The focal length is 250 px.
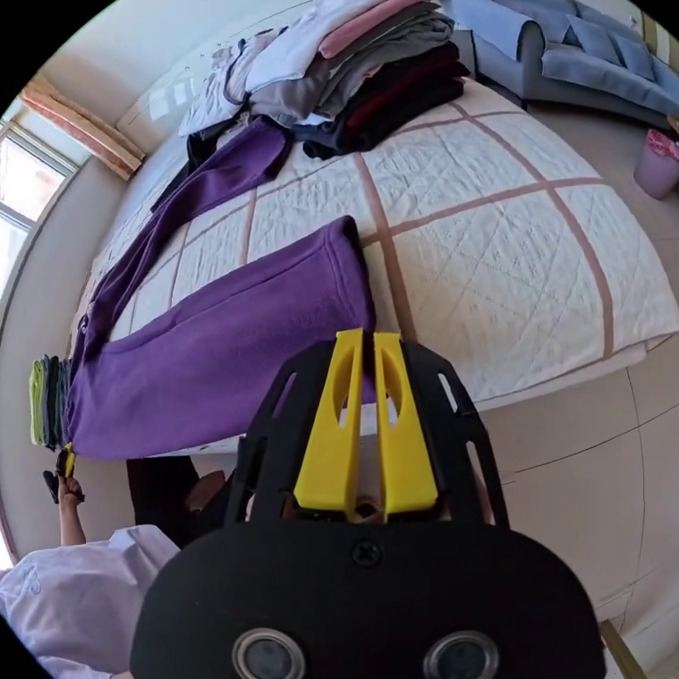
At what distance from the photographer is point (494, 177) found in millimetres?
186

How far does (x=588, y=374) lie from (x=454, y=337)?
13.3 centimetres

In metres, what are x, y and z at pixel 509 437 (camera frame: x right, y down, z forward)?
(0.452, 0.255, 0.534)

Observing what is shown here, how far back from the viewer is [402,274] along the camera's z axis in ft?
0.645

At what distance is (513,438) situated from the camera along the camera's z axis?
0.527 meters

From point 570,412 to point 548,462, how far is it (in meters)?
0.153

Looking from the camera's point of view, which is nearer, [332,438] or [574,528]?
[332,438]

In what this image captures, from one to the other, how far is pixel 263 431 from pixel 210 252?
0.356 m

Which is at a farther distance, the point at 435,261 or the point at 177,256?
the point at 177,256

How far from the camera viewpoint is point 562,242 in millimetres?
144

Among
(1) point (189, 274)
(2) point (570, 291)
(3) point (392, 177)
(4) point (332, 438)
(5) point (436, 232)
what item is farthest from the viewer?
(1) point (189, 274)

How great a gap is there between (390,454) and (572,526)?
33.28 inches

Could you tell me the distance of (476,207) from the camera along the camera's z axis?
18.2 cm

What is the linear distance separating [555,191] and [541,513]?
759mm

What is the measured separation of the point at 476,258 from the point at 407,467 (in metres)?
0.172

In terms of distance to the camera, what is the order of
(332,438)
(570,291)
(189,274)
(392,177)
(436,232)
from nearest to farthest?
(332,438)
(570,291)
(436,232)
(392,177)
(189,274)

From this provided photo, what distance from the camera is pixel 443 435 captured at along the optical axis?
0.225 ft

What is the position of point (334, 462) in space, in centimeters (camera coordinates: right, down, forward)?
(-0.2, 3.4, 6.6)

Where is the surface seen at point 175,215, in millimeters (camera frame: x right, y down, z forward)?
(-336, -255, 424)

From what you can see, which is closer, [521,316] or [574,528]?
[521,316]

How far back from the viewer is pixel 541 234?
153 mm

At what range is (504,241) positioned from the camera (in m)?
0.165

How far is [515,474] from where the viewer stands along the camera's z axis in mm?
495
